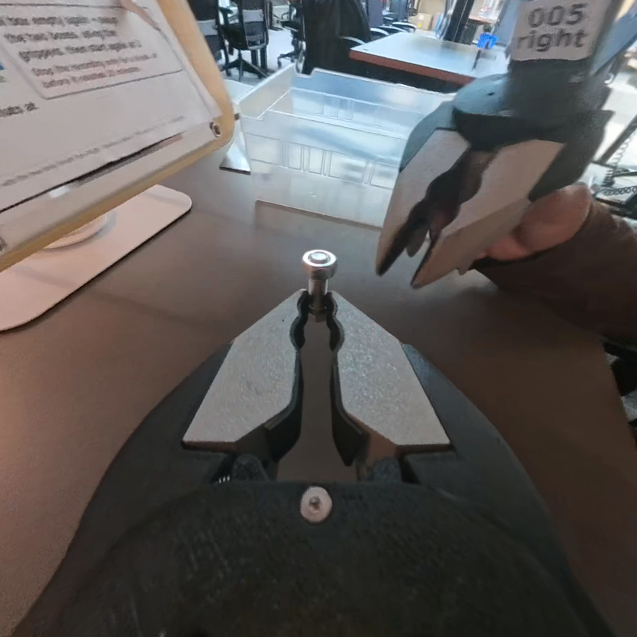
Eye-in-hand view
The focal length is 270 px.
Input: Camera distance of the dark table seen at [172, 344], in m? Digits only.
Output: 0.207
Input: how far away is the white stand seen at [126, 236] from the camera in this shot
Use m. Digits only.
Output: 0.270
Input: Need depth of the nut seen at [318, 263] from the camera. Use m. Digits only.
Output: 0.128
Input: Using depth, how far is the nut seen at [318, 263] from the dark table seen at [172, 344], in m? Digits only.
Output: 0.146
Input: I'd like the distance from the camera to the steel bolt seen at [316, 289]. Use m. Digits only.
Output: 0.135
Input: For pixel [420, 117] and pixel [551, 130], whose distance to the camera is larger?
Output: pixel [420, 117]
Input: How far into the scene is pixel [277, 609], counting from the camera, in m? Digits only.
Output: 0.039
